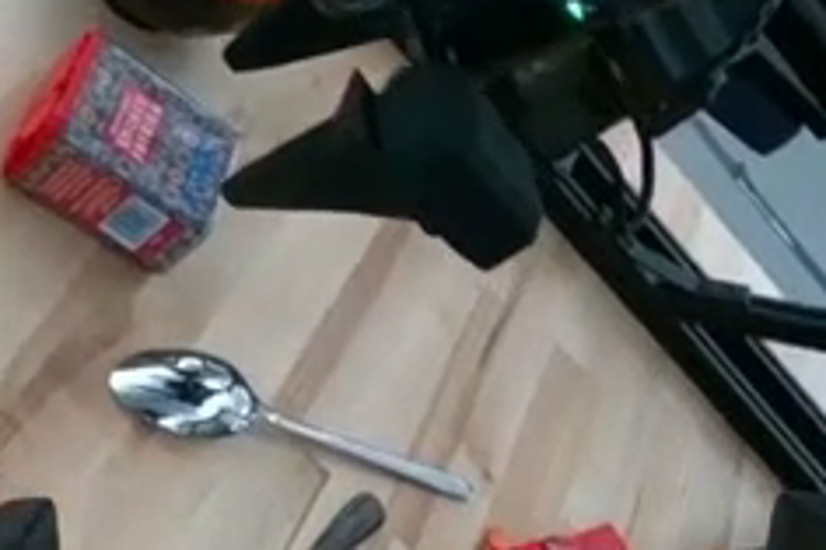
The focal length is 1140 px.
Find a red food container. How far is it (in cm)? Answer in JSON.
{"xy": [120, 152], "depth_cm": 45.5}
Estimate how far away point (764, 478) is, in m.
0.777
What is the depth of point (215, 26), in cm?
52.4
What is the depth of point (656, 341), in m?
0.752
